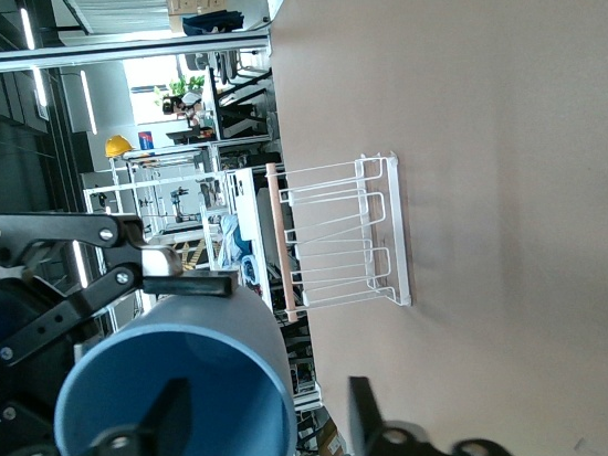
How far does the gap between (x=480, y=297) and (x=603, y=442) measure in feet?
0.573

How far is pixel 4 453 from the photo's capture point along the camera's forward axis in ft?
0.672

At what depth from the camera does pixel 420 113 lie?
1.814 feet

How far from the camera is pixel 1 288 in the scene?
0.216m

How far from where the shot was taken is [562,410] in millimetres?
392

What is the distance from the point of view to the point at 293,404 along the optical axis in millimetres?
155

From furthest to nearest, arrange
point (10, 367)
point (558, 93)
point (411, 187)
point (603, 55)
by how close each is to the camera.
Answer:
point (411, 187), point (558, 93), point (603, 55), point (10, 367)

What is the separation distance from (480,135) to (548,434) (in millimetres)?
305

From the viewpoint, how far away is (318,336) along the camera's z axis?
1.344 metres

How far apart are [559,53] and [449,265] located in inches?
10.89

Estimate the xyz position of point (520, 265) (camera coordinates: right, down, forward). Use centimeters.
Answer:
(21.1, 3.7, 41.9)

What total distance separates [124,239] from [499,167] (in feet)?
1.178

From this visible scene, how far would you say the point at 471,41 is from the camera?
1.434ft

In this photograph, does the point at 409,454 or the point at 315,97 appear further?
the point at 315,97

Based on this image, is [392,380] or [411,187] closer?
[411,187]

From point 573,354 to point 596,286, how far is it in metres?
0.072

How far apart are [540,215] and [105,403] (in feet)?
1.217

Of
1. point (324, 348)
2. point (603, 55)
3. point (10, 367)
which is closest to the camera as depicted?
point (10, 367)

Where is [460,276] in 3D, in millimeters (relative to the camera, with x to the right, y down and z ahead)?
(191, 60, 523)

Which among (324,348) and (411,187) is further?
(324,348)

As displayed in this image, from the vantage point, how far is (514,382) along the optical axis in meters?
0.453

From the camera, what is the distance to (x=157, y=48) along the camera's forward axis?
49.79 inches

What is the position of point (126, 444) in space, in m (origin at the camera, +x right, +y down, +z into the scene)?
(-0.047, 0.057, 0.109)
